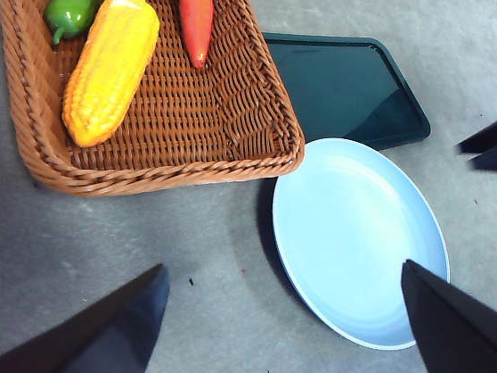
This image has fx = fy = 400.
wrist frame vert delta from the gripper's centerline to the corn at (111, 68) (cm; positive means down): -4
